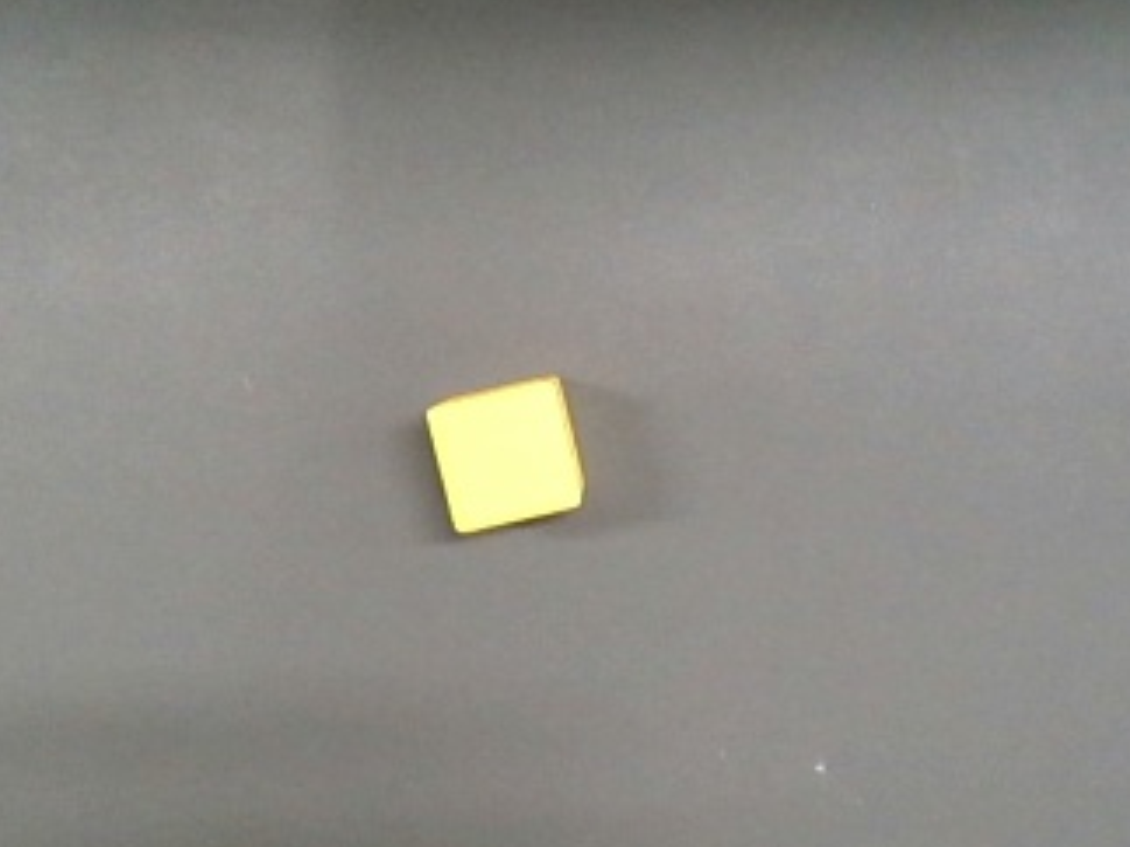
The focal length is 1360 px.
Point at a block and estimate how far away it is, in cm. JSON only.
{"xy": [505, 446], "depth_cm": 51.7}
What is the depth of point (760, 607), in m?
0.58
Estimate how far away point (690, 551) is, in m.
0.57
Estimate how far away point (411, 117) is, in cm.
55.3
